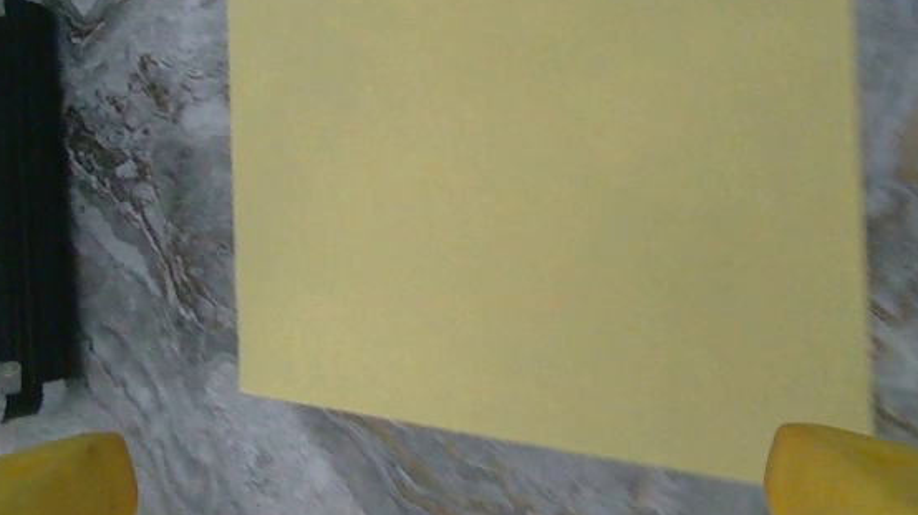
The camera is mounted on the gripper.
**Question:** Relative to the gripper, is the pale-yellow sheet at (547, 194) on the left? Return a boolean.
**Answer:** false

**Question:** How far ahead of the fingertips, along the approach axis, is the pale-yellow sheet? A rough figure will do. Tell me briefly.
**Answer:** The pale-yellow sheet is 8 centimetres ahead.

